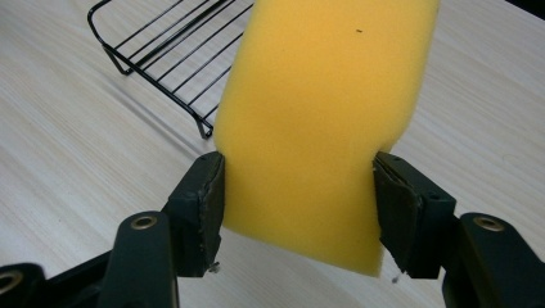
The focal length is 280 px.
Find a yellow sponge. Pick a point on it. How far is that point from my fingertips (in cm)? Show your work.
Where the fingertips would meet: pixel (294, 170), depth ≈ 11.2 cm
Yellow sponge: pixel (316, 105), depth ≈ 9.6 cm
Ahead = object depth - fingertip depth = 9.6 - 11.2 = -1.6 cm
Right of the fingertips ≈ 0.7 cm
Down from the fingertips ≈ -2.3 cm
Distance = sqrt(ahead^2 + right^2 + down^2) = sqrt((-1.6)^2 + 0.7^2 + (-2.3)^2) = 2.9 cm
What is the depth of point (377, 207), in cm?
9.3
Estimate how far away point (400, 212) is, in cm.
7.8
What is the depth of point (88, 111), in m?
0.251
